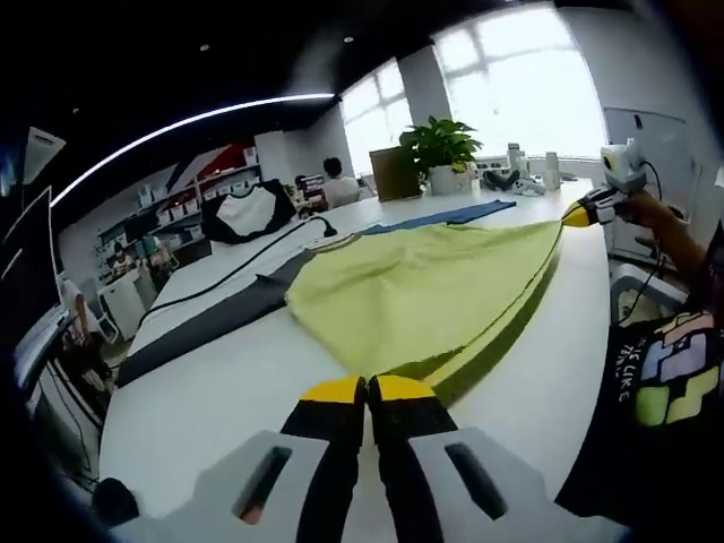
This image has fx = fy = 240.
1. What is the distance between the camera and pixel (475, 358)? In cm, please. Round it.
15cm.
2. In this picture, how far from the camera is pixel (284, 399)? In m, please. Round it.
0.15m.
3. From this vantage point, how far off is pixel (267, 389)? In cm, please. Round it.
16cm.
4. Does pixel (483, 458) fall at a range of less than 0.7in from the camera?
No.
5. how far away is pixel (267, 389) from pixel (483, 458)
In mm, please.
168mm.
